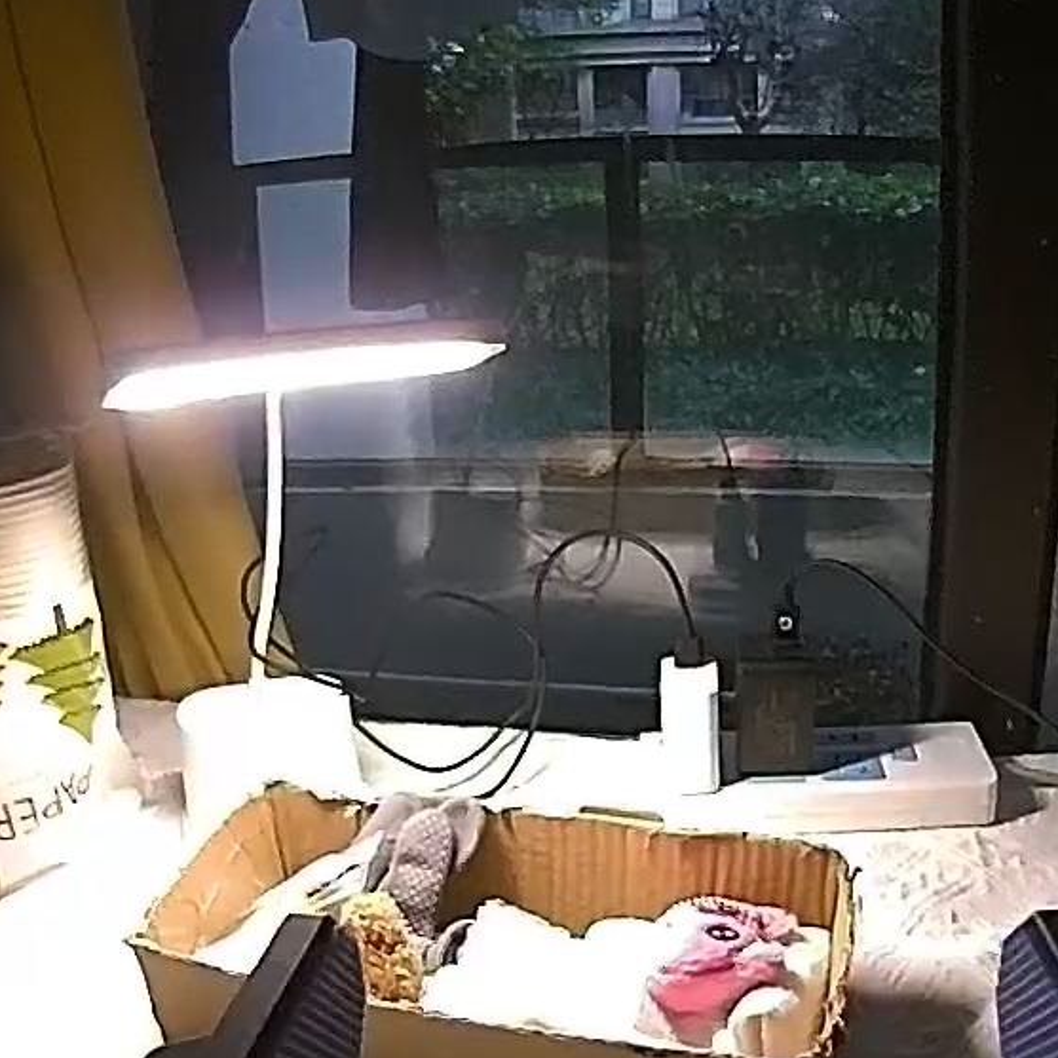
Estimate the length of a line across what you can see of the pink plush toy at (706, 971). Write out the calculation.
Physical span: about 4.5 cm
Edges: (658, 963), (783, 985)
Span in the image = sqrt((783 - 658)^2 + (985 - 963)^2) = 127 px
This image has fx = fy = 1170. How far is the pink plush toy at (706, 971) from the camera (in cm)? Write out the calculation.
Distance = focal length * physical span / span in the image = 1170 * 4.5 / 127 = 41.5 cm
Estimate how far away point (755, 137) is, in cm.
69.8
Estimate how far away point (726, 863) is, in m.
0.471
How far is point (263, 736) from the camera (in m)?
0.558
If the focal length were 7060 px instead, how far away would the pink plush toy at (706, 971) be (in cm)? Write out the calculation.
Distance = focal length * physical span / span in the image = 7060 * 4.5 / 127 = 250.2 cm
